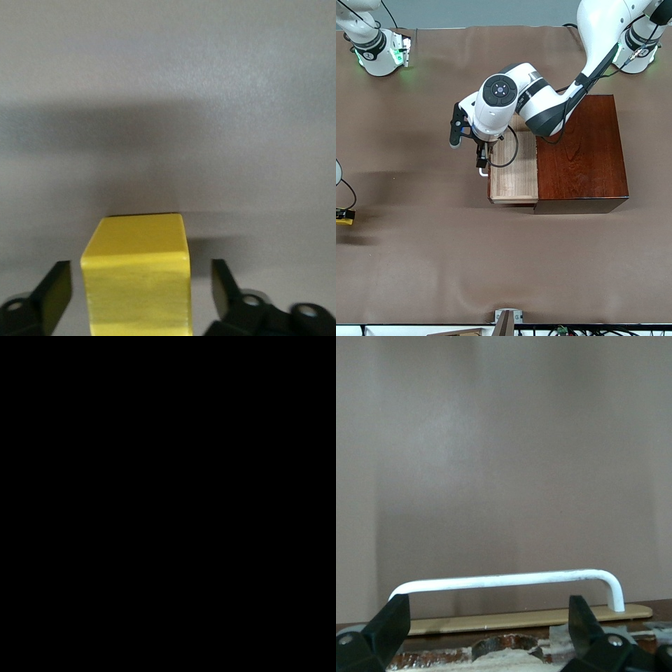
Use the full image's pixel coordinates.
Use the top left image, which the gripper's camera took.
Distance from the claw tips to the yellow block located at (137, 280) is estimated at 42 mm.
